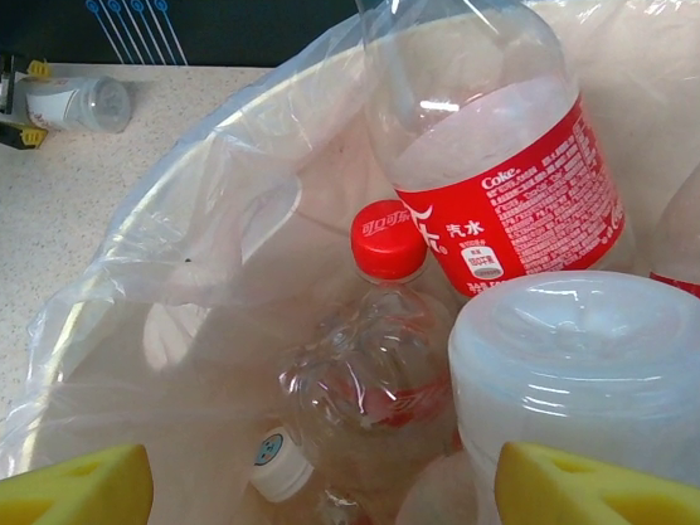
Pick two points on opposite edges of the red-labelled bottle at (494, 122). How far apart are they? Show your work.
Actual size ≈ 6.0 cm
Endpoints: (382, 165), (580, 90)
Size in pixels = sqrt((580 - 382)^2 + (165 - 90)^2) = 212 px
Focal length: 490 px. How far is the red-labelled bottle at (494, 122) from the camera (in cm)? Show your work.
Distance from the camera = focal length * actual size / size in pixels = 490 * 6.0 / 212 = 13.9 cm
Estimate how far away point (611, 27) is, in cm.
15.5
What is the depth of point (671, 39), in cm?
15.1
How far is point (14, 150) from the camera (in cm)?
67.1
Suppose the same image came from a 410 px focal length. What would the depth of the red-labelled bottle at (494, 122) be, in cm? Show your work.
Distance from the camera = focal length * actual size / size in pixels = 410 * 6.0 / 212 = 11.6 cm
